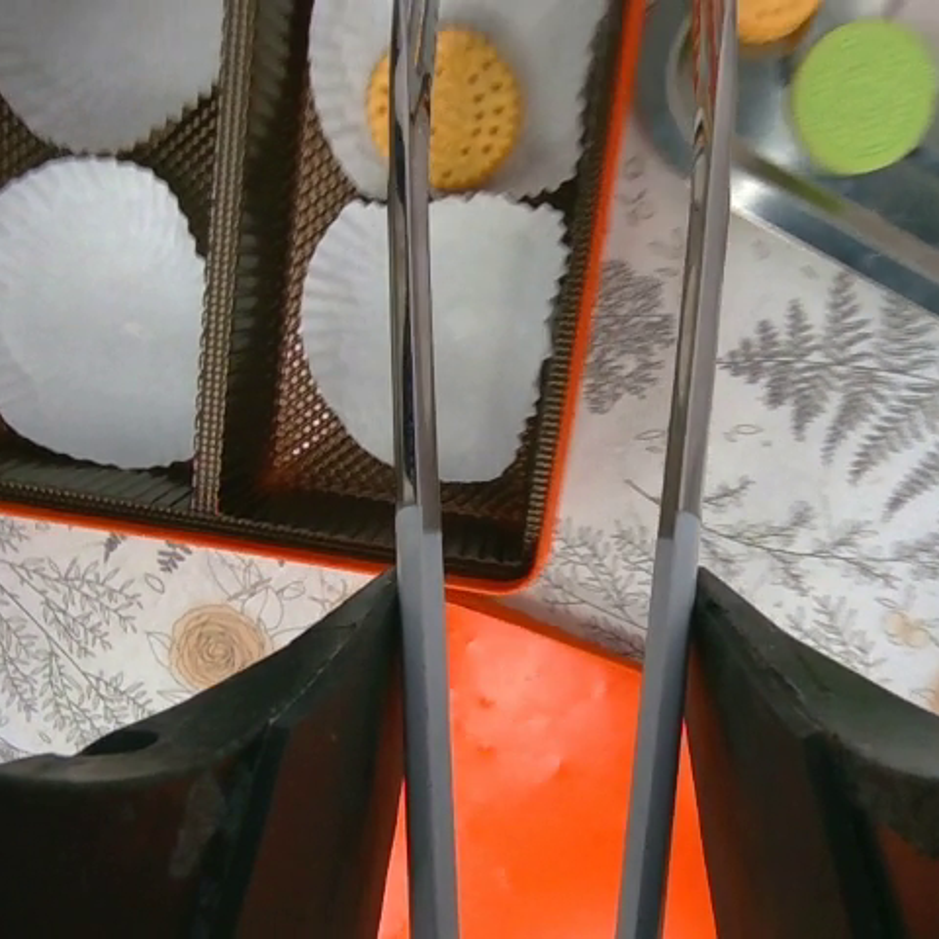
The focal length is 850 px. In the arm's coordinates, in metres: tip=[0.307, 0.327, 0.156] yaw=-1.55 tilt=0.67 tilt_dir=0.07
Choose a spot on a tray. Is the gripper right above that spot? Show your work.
Tray: pixel (938, 223)
Where the gripper would land: (567, 470)
Gap right in the image ~ 0.122 m
Gap up in the image ~ 0.071 m
Image right, in the arm's axes = (cos(yaw), sin(yaw)) = (cos(-1.55), sin(-1.55)) = (0.021, -1.000)
Image up, in the arm's axes = (-sin(yaw), cos(yaw)) = (1.000, 0.021)
Move = gap right * image right + gap up * image up = 0.122 * (0.021, -1.000) + 0.071 * (1.000, 0.021) = (0.074, -0.121) m
New position = tip + move = (0.307, 0.327) + (0.074, -0.121) = (0.381, 0.206) m
Distance to move = sqrt(0.074**2 + (-0.121)**2) = 0.142 m
Lined up (within 0.02 m)? 0.142 >= 0.02, so no
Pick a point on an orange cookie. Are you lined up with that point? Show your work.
Orange cookie: pixel (478, 89)
Where the gripper would land: (567, 470)
Gap right in the image ~ -0.028 m
Gap up in the image ~ 0.113 m
Image right, in the arm's axes = (cos(yaw), sin(yaw)) = (cos(-1.55), sin(-1.55)) = (0.021, -1.000)
Image up, in the arm's axes = (-sin(yaw), cos(yaw)) = (1.000, 0.021)
Move = gap right * image right + gap up * image up = -0.028 * (0.021, -1.000) + 0.113 * (1.000, 0.021) = (0.112, 0.030) m
New position = tip + move = (0.307, 0.327) + (0.112, 0.030) = (0.419, 0.357) m
Distance to move = sqrt(0.112**2 + 0.030**2) = 0.116 m
Lined up (within 0.02 m)? 0.116 >= 0.02, so no
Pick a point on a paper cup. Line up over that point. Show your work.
Paper cup: pixel (79, 272)
Where the gripper would land: (567, 470)
Gap right in the image ~ -0.165 m
Gap up in the image ~ 0.059 m
Image right, in the arm's axes = (cos(yaw), sin(yaw)) = (cos(-1.55), sin(-1.55)) = (0.021, -1.000)
Image up, in the arm's axes = (-sin(yaw), cos(yaw)) = (1.000, 0.021)
Move = gap right * image right + gap up * image up = -0.165 * (0.021, -1.000) + 0.059 * (1.000, 0.021) = (0.056, 0.166) m
New position = tip + move = (0.307, 0.327) + (0.056, 0.166) = (0.363, 0.493) m
Distance to move = sqrt(0.056**2 + 0.166**2) = 0.175 m
Lined up already (within 0.02 m)? 0.175 >= 0.02, so no
